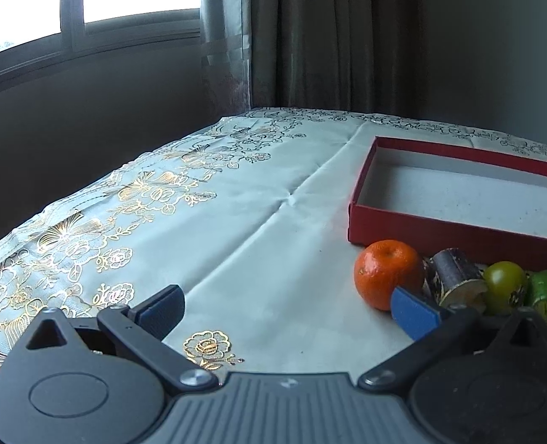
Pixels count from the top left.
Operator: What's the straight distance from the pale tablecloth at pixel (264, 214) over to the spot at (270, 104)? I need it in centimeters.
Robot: 58.0 centimeters
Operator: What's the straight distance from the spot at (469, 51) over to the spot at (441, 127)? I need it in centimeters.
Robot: 77.4 centimeters
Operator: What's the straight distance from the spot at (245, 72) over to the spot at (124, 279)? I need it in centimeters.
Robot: 65.9 centimeters
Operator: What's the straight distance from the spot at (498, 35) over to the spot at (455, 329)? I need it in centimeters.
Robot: 130.8 centimeters
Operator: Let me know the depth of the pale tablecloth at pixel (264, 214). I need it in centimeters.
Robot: 29.2 centimeters
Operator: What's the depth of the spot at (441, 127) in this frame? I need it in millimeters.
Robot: 537 millimeters
